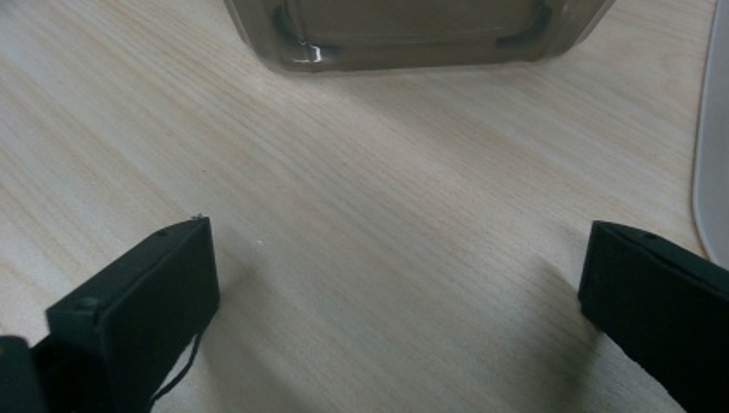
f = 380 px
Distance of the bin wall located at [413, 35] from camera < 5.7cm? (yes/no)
No
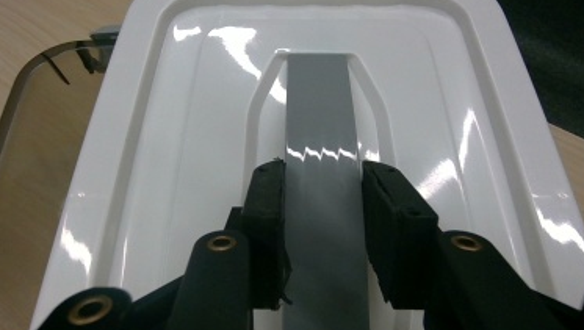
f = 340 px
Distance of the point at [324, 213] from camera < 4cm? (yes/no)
No
